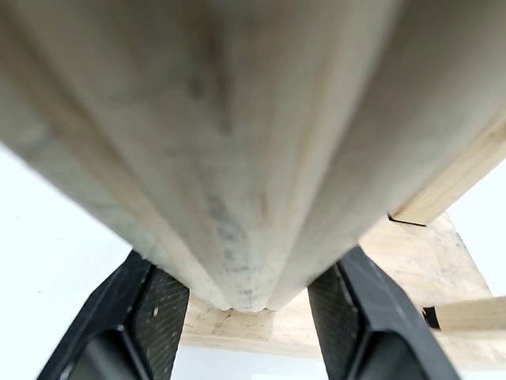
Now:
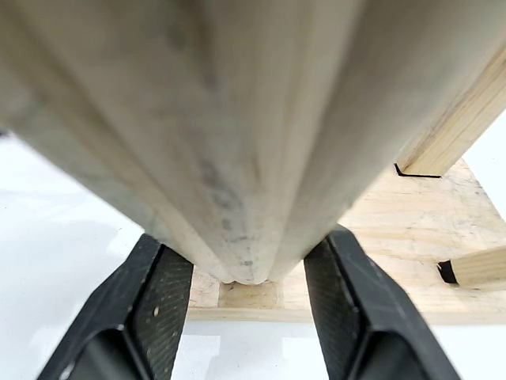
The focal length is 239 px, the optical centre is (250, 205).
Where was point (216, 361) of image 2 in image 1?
out of view
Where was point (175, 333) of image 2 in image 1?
on the gripper
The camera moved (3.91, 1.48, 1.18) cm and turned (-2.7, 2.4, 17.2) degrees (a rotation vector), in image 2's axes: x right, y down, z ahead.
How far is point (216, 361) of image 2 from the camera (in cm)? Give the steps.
Same point in image 1: out of view, so can't triangulate
Depth by eye ≈ 12.8 cm
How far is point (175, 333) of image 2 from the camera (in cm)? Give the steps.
Same point in image 1: it moves with the camera, so can't triangulate
Depth by eye ≈ 7.1 cm
